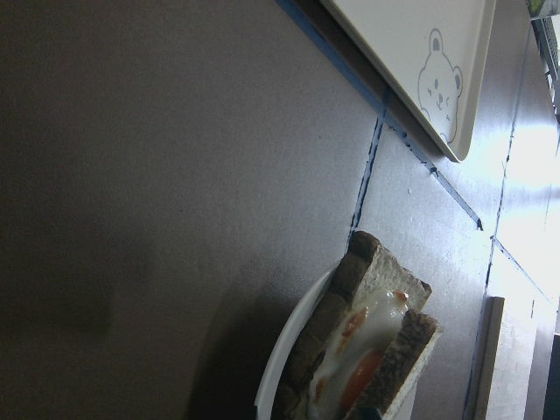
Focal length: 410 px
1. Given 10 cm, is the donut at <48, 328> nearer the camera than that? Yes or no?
donut not visible
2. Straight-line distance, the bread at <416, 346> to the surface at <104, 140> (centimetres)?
17.8 cm
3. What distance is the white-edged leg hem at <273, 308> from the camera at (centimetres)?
not in this picture
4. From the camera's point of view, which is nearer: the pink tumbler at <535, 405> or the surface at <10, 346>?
pink tumbler not visible
